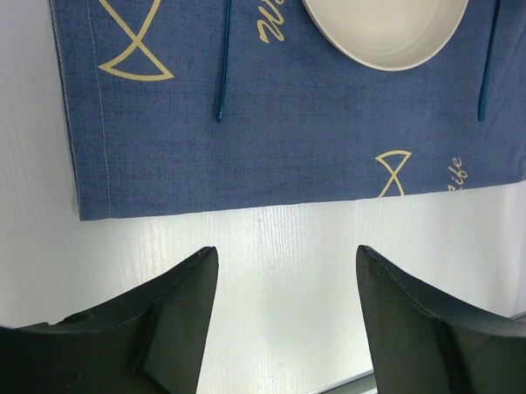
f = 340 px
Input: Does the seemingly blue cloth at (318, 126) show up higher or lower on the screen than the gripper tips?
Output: higher
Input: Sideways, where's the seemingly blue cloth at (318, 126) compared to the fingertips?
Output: right: 3.0 centimetres
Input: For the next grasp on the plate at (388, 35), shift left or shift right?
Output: right
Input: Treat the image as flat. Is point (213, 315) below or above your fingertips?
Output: below
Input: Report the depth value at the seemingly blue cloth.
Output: approximately 31.8 centimetres
